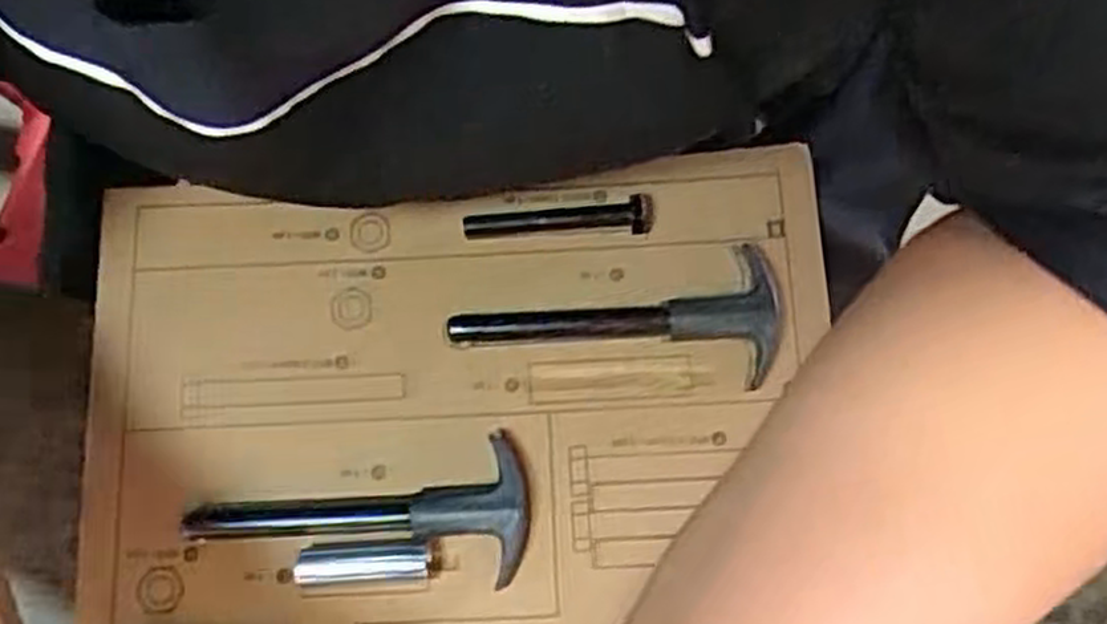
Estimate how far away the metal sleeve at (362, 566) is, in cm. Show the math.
Edges: (293, 567), (432, 558)
Real size ≈ 5.4 cm
Size in the image = √((432 − 293)² + (567 − 558)²) = 139 px
Focal length ≈ 1010 px
Depth = focal length × real size ÷ size in the image = 1010 × 5.4 ÷ 139 = 39.2 cm
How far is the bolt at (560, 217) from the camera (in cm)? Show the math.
Edges: (463, 219), (652, 213)
Real size ≈ 7.8 cm
Size in the image = √((652 − 463)² + (219 − 213)²) = 189 px
Depth = focal length × real size ÷ size in the image = 1010 × 7.8 ÷ 189 = 41.7 cm
